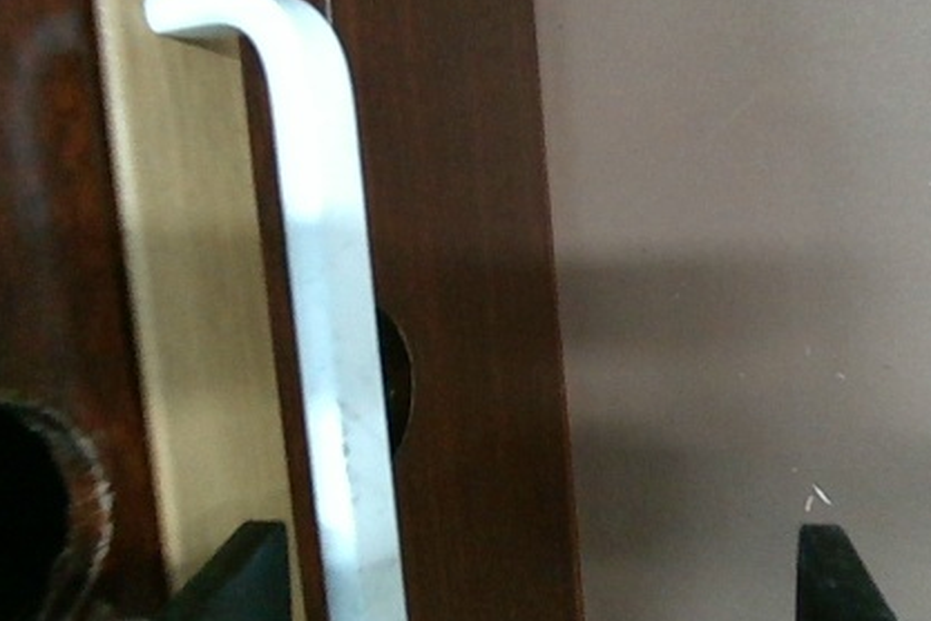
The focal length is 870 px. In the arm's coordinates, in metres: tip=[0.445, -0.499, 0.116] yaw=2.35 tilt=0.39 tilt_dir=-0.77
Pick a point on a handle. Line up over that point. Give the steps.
Handle: pixel (333, 369)
Going straight down, the gripper lands at: (715, 396)
Offset right in the picture: about -0.016 m
Offset up in the picture: about 0.045 m
Picture right, in the arm's axes = (cos(yaw), sin(yaw)) = (cos(2.35), sin(2.35)) = (-0.703, 0.711)
Picture up, in the arm's axes = (-sin(yaw), cos(yaw)) = (-0.711, -0.703)
Move = offset right * picture right + offset up * picture up = -0.016 * (-0.703, 0.711) + 0.045 * (-0.711, -0.703) = (-0.021, -0.043) m
Goal = tip + move = (0.445, -0.499) + (-0.021, -0.043) = (0.424, -0.542) m
Length of the move = sqrt((-0.021)^2 + (-0.043)^2) = 0.048 m
Lined up to begin with (within 0.02 m)? 0.048 >= 0.02, so no
